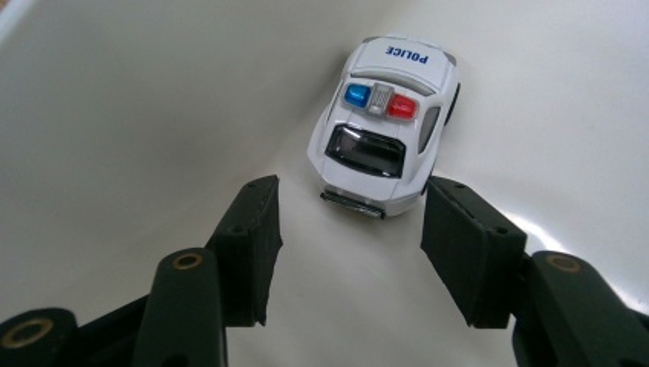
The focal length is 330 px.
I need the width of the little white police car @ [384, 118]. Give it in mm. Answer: 39
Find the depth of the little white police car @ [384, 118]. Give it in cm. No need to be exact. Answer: 11
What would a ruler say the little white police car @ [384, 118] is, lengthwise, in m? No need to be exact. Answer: 0.06
